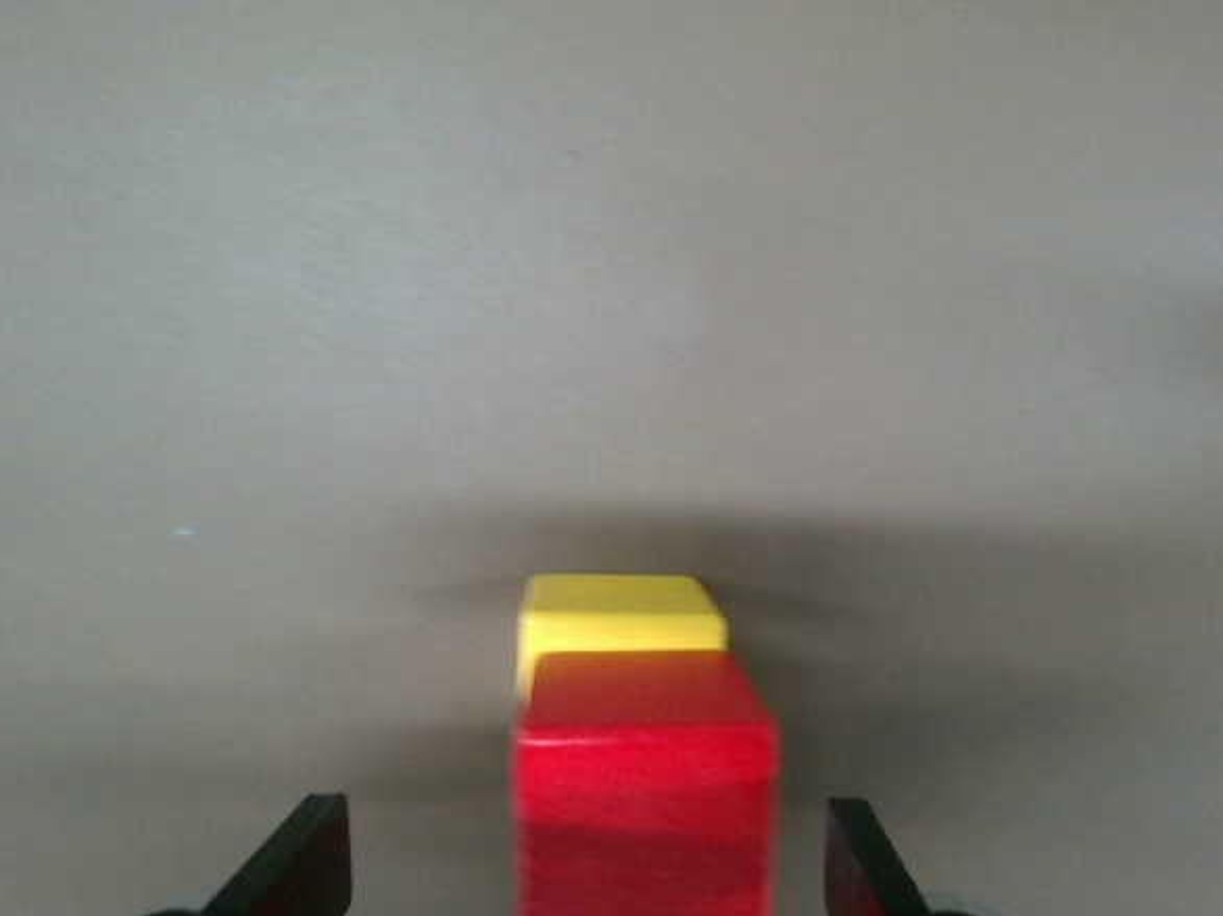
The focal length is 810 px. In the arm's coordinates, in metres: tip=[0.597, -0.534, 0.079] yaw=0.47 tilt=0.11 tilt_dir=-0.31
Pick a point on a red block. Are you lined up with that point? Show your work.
Red block: at (645, 752)
Spot straight below the gripper: (590, 815)
Gap right in the image ≈ 0.011 m
Gap up in the image ≈ 0.019 m
Image right, in the arm's axes = (cos(yaw), sin(yaw)) = (cos(0.47), sin(0.47)) = (0.892, 0.453)
Image up, in the arm's axes = (-sin(yaw), cos(yaw)) = (-0.453, 0.892)
Move = gap right * image right + gap up * image up = 0.011 * (0.892, 0.453) + 0.019 * (-0.453, 0.892) = (0.001, 0.022) m
Goal = tip + move = (0.597, -0.534) + (0.001, 0.022) = (0.598, -0.512) m
Distance to move = sqrt(0.001^2 + 0.022^2) = 0.022 m
Lined up (within 0.02 m)? 0.022 >= 0.02, so no
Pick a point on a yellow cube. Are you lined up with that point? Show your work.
Yellow cube: at (572, 610)
Spot straight below the gripper: (590, 815)
Gap right in the image ≈ -0.002 m
Gap up in the image ≈ 0.030 m
Image right, in the arm's axes = (cos(yaw), sin(yaw)) = (cos(0.47), sin(0.47)) = (0.892, 0.453)
Image up, in the arm's axes = (-sin(yaw), cos(yaw)) = (-0.453, 0.892)
Move = gap right * image right + gap up * image up = -0.002 * (0.892, 0.453) + 0.030 * (-0.453, 0.892) = (-0.015, 0.026) m
Goal = tip + move = (0.597, -0.534) + (-0.015, 0.026) = (0.582, -0.508) m
Distance to move = sqrt((-0.015)^2 + 0.026^2) = 0.030 m
Lined up (within 0.02 m)? 0.030 >= 0.02, so no
